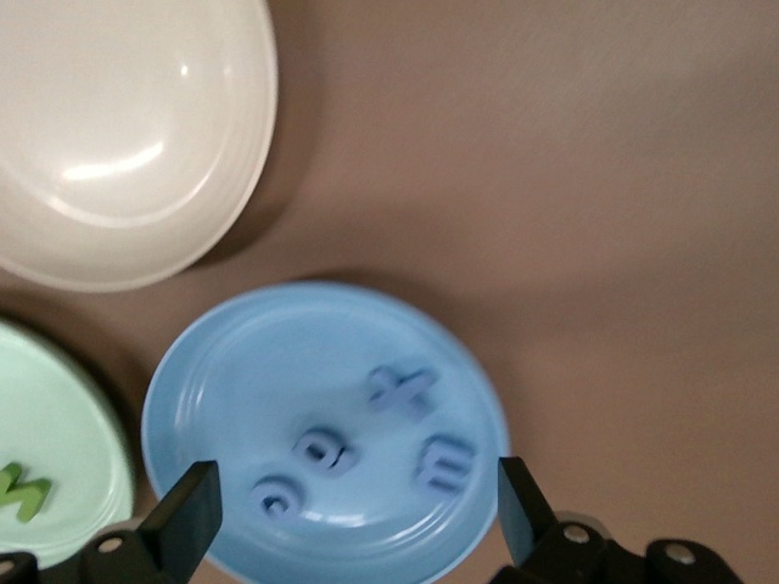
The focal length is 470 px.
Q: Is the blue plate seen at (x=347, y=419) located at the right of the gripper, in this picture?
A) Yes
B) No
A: B)
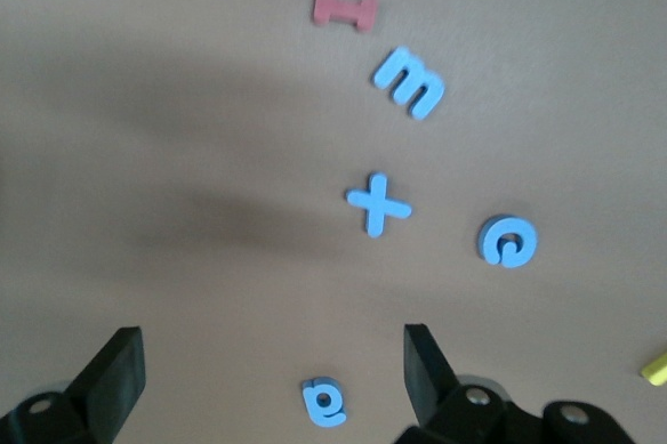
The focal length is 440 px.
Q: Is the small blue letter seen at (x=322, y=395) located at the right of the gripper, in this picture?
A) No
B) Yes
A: B)
